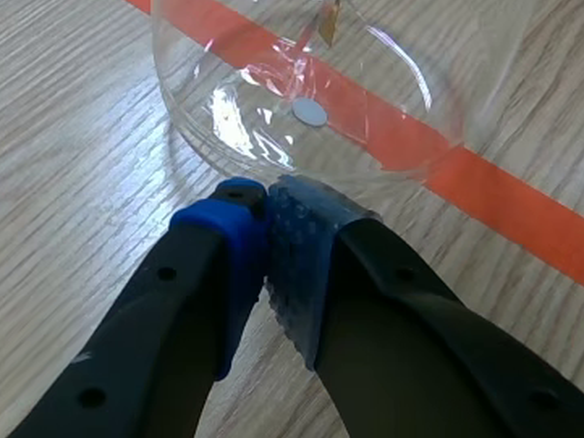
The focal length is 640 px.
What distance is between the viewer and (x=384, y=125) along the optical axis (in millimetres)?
210

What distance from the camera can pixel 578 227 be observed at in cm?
18.6

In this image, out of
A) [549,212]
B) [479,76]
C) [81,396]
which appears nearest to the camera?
[81,396]

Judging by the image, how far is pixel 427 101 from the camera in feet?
0.679

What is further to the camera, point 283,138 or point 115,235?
point 283,138

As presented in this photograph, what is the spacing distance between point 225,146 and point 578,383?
0.117 m

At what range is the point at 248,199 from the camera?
0.142 m

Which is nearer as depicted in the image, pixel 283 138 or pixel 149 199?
pixel 149 199

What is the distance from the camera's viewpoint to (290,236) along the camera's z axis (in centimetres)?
14.1

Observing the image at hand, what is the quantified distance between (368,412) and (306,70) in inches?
5.51

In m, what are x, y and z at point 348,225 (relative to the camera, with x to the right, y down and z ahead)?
(0.011, 0.001, 0.126)

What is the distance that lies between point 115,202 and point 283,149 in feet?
0.207

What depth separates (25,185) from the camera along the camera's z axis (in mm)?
176

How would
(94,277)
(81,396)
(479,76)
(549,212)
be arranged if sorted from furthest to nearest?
(479,76) → (549,212) → (94,277) → (81,396)

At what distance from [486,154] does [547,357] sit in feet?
0.202

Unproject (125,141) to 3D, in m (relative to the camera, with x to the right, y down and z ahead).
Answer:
(-0.050, -0.023, 0.186)

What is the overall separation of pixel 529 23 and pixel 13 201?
0.180 metres

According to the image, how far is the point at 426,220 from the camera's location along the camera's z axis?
182 millimetres

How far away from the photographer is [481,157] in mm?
195

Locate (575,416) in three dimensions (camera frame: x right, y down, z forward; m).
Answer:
(0.034, 0.024, 0.083)

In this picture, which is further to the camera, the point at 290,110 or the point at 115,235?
the point at 290,110

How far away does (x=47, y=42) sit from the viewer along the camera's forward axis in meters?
0.203

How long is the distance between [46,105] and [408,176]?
112mm
